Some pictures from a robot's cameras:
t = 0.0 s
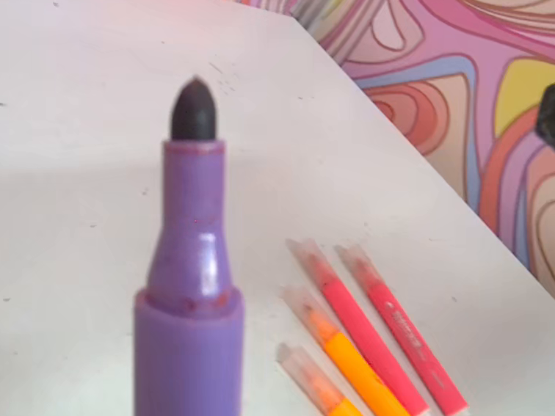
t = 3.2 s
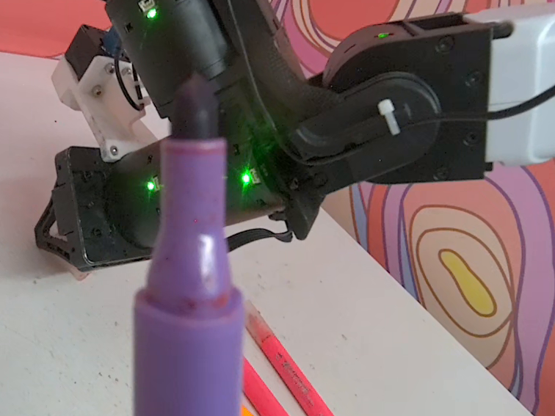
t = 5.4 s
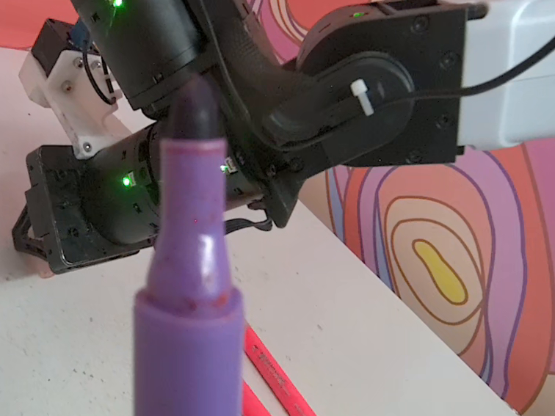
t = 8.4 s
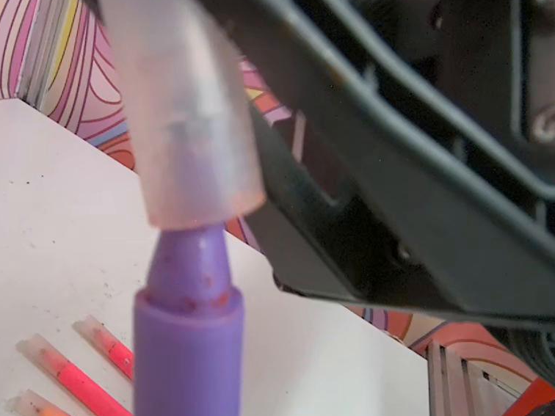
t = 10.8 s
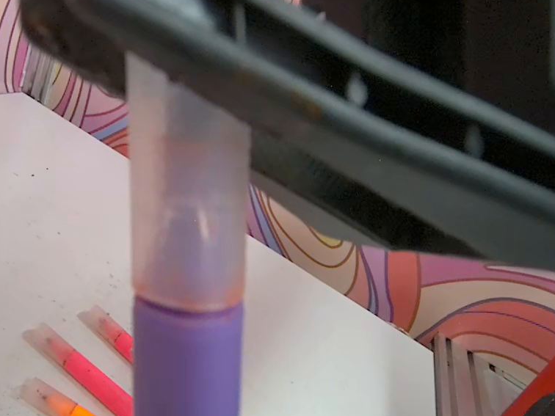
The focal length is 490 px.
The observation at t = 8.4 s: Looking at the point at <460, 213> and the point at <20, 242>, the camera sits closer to the point at <460, 213>.
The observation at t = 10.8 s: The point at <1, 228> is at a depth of 0.444 metres.
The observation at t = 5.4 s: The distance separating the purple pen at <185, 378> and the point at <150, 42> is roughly 0.182 metres.
